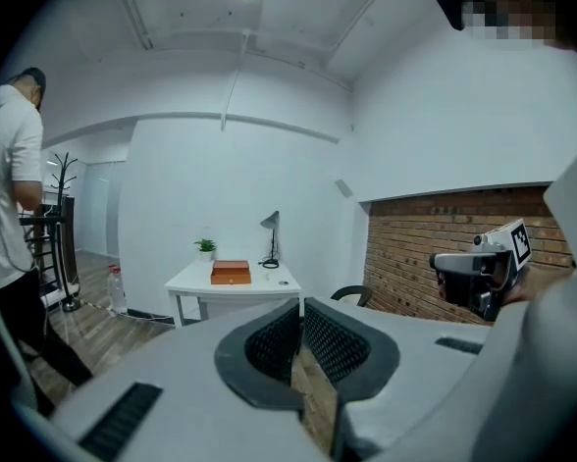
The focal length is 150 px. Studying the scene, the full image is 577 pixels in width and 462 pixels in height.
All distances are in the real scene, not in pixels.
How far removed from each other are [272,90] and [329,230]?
5.554 feet

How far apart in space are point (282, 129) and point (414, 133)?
48.99 inches

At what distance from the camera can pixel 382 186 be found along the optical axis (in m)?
1.168

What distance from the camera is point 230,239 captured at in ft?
4.456

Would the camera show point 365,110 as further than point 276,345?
Yes

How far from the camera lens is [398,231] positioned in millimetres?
1116

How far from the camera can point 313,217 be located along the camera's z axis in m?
1.531

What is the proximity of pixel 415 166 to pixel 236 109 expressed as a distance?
1.697 metres

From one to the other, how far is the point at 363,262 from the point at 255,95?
2184 mm

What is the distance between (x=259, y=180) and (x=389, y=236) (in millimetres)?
1351

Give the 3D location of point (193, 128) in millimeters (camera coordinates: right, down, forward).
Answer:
(-967, -1020, 1173)

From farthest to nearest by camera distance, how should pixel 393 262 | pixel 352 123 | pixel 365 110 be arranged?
pixel 352 123, pixel 365 110, pixel 393 262

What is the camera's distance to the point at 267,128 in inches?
52.96

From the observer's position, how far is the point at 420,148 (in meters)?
0.767

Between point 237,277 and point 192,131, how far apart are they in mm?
1451

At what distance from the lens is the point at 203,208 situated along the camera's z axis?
1.279 meters

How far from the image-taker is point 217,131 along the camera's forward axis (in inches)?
48.63

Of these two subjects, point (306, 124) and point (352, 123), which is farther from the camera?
point (352, 123)

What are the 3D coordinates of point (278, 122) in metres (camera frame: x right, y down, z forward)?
(-0.120, -1.115, 1.310)

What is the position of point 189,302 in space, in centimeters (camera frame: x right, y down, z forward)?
(-102.0, 73.9, 131.0)

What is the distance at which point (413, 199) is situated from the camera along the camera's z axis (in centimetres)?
97.2

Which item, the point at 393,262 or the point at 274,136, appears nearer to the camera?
the point at 393,262

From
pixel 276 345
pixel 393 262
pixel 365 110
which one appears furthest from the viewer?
pixel 365 110
